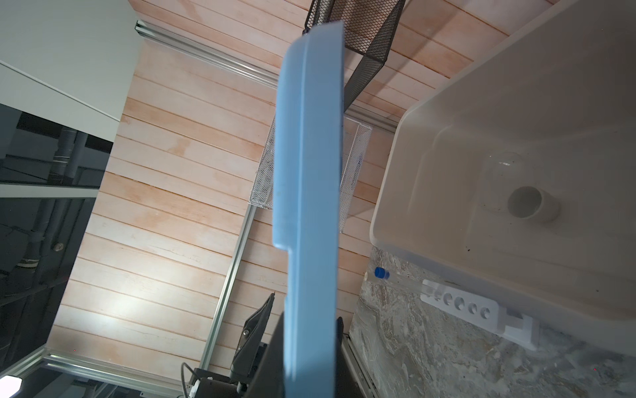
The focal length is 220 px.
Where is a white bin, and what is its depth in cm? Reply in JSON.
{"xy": [516, 90], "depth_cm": 26.4}
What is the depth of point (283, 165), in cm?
6.5
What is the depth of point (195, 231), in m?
0.759
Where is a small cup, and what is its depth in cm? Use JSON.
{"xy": [531, 206], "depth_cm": 28.9}
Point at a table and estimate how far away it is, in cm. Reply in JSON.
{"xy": [430, 362], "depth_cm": 40.5}
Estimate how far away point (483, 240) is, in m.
0.369
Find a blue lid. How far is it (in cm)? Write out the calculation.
Pixel: (309, 165)
Edges: (273, 208), (338, 210)
Apparent size = sqrt((338 - 273)^2 + (210 - 208)^2) = 65 px
Real size ≈ 1.9 cm
Distance from the camera = focal length * real size / apparent size = 220 * 1.9 / 65 = 6.4 cm
